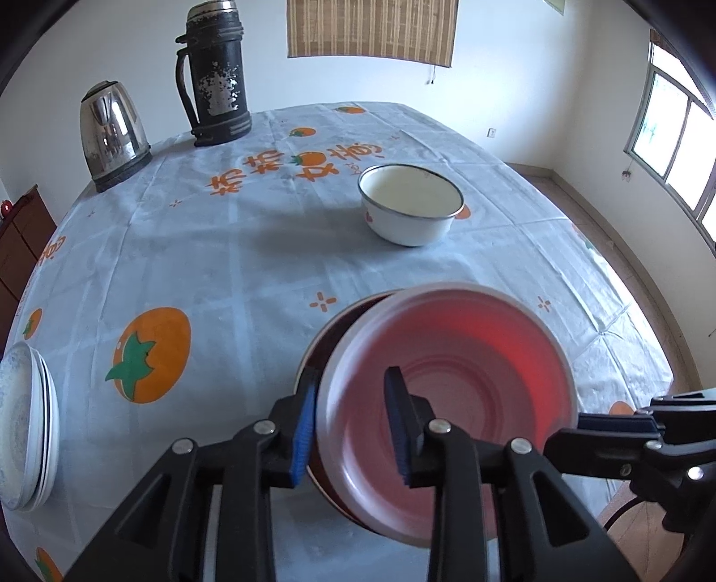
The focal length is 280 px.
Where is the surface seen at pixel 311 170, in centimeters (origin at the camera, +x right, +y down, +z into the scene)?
(-5.5, -19.2, 35.2)

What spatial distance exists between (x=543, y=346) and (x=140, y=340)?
0.290 metres

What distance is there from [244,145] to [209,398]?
461 mm

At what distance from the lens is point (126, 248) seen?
0.843 feet

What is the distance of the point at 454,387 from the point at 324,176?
31.6 centimetres

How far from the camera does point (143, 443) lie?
0.458 ft

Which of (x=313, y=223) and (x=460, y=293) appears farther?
(x=313, y=223)

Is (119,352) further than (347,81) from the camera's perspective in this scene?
No

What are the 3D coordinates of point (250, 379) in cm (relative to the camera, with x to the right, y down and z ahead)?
(-7.0, 5.1, 17.8)

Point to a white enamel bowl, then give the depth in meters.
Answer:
[410,204], 0.290 meters

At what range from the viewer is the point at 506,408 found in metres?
0.123

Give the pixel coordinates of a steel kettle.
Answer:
(112,134)

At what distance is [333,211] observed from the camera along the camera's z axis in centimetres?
29.4

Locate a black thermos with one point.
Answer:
(215, 76)

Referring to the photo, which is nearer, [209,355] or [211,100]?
[209,355]

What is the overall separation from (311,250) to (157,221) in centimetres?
23.0

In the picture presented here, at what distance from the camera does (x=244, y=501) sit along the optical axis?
4.7cm

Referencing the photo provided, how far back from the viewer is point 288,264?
9.55 inches

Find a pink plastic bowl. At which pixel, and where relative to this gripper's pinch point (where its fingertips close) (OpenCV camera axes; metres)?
(452, 372), offset (0.056, 0.001, 0.007)

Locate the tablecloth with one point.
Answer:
(202, 251)

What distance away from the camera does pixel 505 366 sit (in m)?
0.126

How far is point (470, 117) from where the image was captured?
5.743 feet
